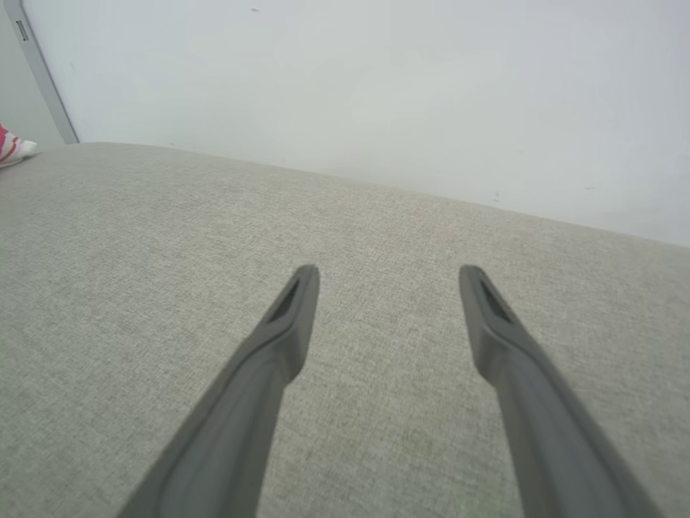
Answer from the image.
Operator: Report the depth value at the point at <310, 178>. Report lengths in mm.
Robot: 390 millimeters
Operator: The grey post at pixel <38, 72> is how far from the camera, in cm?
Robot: 79.5 centimeters
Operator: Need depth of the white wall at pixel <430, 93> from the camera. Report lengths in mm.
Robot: 442 millimeters
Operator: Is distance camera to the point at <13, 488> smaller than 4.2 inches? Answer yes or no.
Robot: no
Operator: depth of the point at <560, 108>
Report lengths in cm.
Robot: 37.7 centimeters
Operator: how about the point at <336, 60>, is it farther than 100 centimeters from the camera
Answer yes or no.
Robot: no
